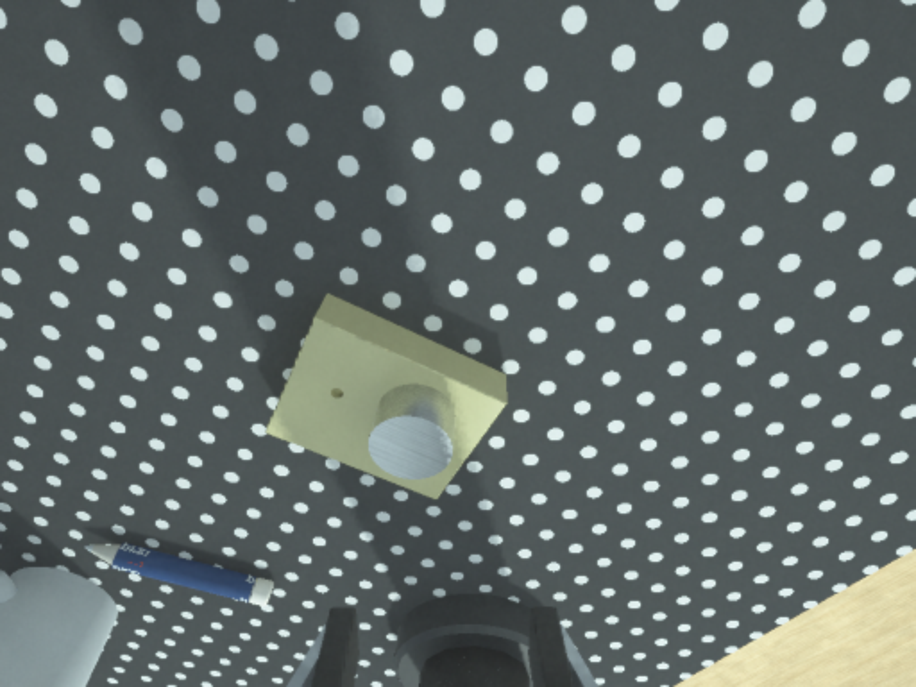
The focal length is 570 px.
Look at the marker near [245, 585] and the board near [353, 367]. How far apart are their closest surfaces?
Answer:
11.6 centimeters
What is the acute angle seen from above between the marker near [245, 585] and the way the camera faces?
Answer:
75°
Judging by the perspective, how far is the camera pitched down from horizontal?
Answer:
57°
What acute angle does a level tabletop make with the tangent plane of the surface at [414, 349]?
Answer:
89°
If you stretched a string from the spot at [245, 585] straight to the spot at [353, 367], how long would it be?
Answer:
16.5 centimeters
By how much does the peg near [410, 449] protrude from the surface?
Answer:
1.8 centimeters
